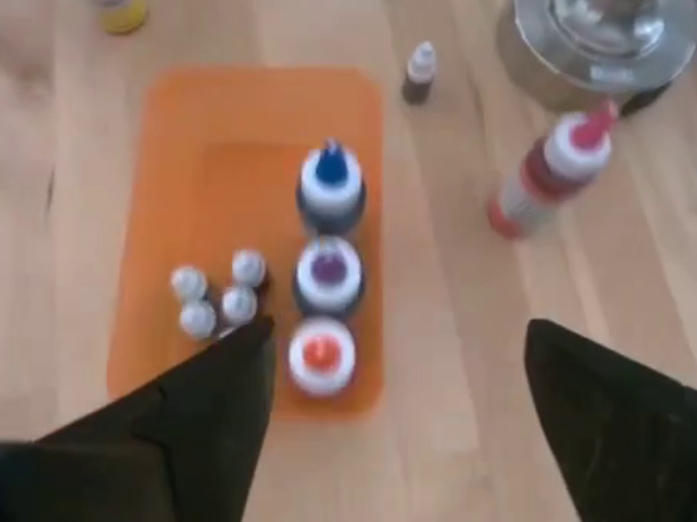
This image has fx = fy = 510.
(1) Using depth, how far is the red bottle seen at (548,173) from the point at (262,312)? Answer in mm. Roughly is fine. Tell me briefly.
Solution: Looks like 178 millimetres.
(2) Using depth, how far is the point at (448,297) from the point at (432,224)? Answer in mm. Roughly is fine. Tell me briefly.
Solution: Looks like 48 millimetres.
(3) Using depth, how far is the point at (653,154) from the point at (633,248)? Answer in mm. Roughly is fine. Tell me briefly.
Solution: Looks like 75 millimetres.
